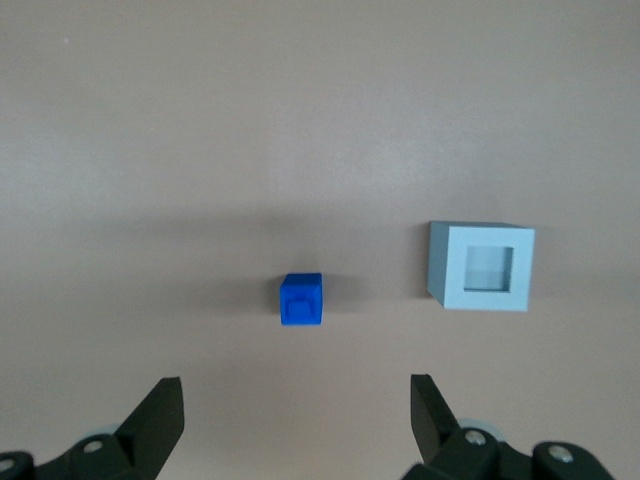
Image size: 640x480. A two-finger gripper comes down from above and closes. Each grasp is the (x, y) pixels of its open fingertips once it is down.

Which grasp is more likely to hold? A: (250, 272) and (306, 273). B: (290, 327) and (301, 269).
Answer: B

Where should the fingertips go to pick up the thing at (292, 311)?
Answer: [[274, 299], [330, 299]]

